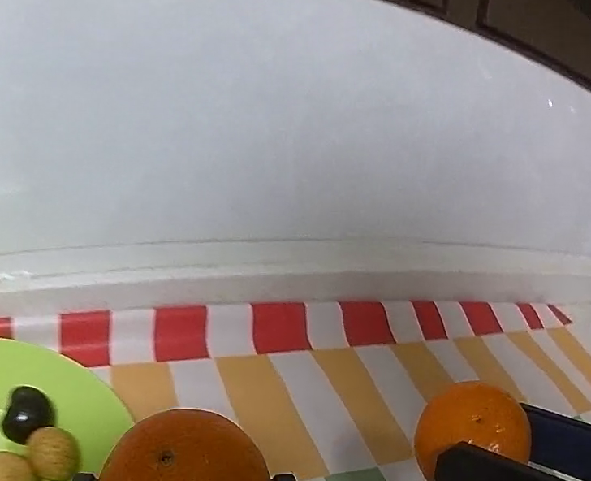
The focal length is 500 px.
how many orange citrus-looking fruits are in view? There are two.
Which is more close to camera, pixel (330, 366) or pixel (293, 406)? Pixel (293, 406) sits closer.
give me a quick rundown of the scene A striped and patterned cloth in red, white and tan covers the surface, with a plain pale wall-like surface behind it. Two orange fruits sit near the bottom, one in the middle-left and one to the right by a dark object. At the left edge is a bright green plate with a dark round item and some small tan ones on it.
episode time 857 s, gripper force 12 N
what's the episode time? 857 s
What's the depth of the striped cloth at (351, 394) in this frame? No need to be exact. Its depth is about 13 inches.
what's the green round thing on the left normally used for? holding or serving food
